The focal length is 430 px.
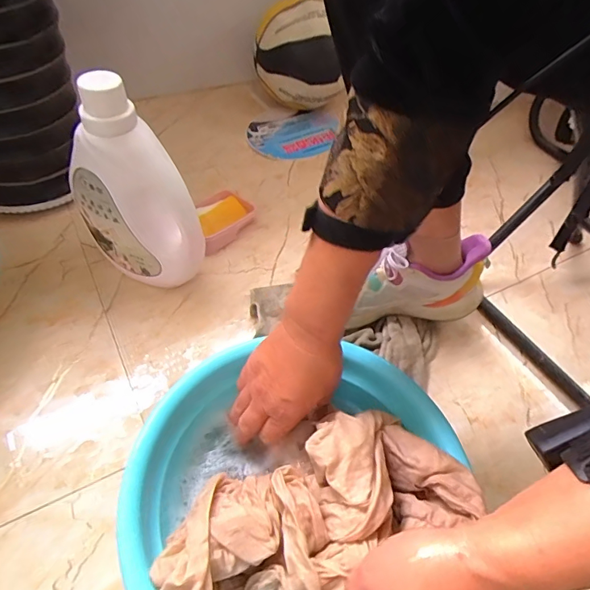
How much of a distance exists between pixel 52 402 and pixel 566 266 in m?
0.826

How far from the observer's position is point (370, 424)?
0.375 metres

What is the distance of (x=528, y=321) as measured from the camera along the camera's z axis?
0.649 m

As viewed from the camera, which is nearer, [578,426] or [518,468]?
[578,426]

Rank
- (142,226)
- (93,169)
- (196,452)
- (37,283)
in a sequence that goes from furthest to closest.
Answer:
(37,283) → (142,226) → (93,169) → (196,452)

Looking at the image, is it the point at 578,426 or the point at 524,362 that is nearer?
the point at 578,426

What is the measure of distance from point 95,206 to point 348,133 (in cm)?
39.4

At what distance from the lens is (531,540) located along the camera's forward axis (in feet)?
0.782

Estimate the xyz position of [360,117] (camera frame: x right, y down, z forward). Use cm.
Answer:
(4.4, -11.8, 28.3)

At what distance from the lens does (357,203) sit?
306 millimetres

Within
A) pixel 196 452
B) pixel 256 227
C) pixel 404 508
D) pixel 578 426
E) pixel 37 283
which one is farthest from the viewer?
pixel 256 227

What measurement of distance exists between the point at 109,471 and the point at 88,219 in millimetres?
334

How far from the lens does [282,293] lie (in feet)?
2.108

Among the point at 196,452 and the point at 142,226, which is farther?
the point at 142,226

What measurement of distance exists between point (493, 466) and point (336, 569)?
0.936ft

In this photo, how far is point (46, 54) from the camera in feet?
1.989

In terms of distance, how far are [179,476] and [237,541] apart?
0.341ft

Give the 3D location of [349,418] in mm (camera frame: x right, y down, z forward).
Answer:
(49, 110, 379)

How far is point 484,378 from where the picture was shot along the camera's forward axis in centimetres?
58.3

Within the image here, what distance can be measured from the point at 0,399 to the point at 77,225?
0.308m

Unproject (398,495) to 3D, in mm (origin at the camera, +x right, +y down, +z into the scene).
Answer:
(91, 176, 376)

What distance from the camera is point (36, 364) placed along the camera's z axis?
0.556 m

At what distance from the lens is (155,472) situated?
1.247ft
